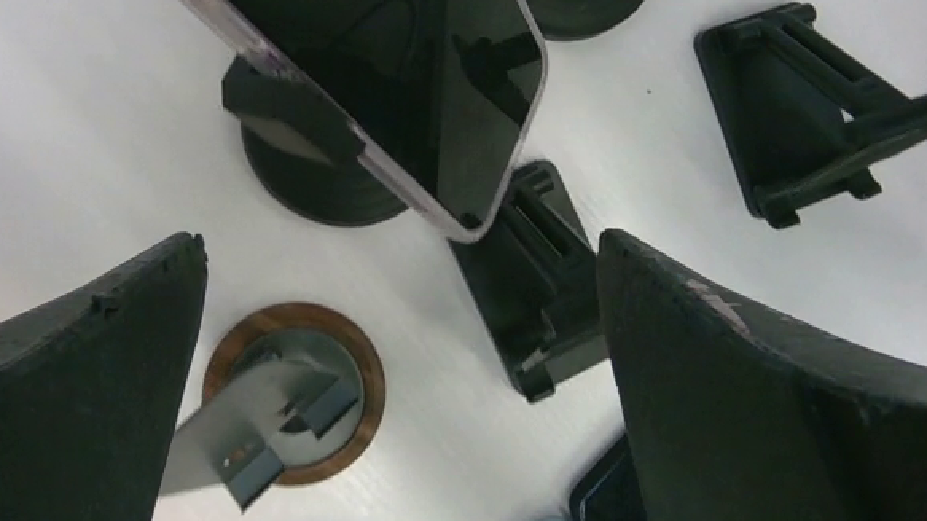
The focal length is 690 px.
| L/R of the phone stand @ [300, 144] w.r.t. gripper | Left |
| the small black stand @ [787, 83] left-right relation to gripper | Right |
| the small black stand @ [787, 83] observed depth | 38.3 centimeters |
